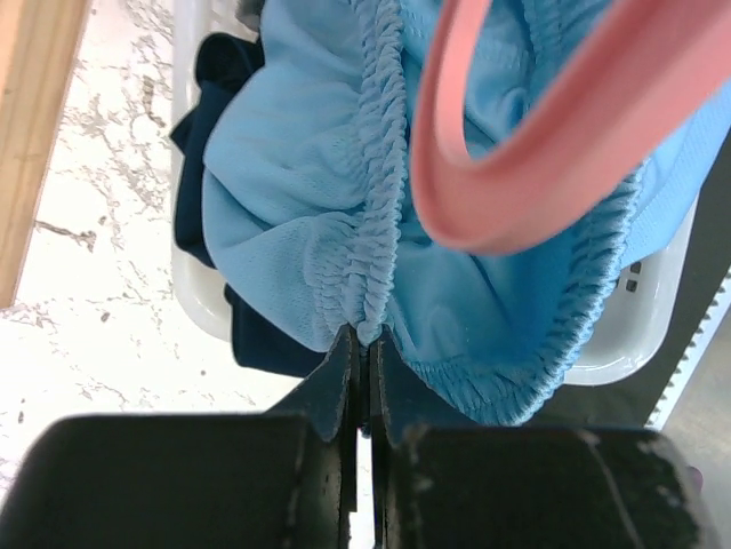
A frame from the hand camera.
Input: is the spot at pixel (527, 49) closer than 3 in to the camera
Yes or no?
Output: No
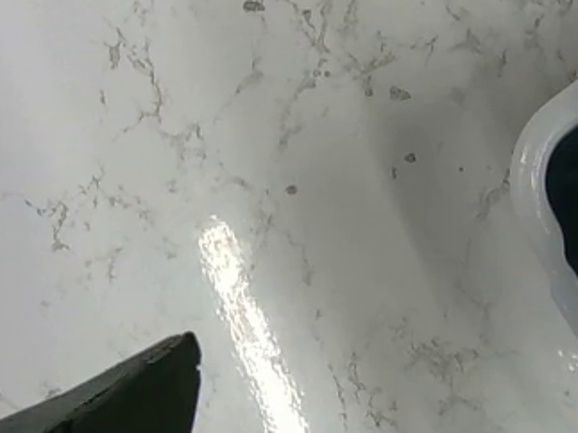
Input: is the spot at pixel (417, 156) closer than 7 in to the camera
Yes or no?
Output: No
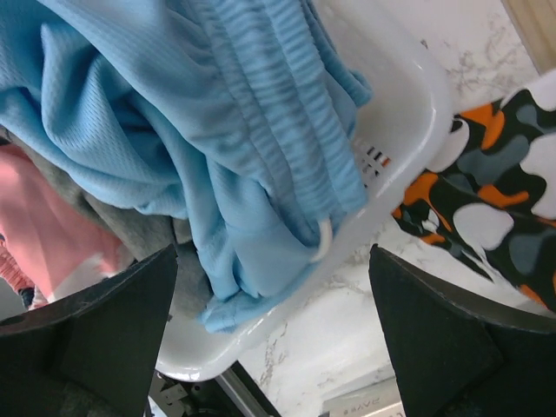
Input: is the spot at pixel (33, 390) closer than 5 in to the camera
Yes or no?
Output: Yes
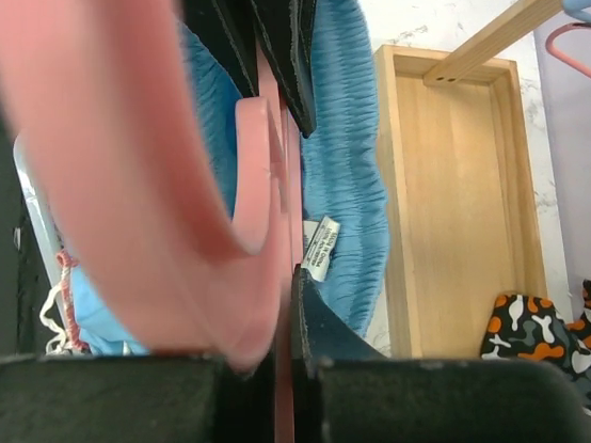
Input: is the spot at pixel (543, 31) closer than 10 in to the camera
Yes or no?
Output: No
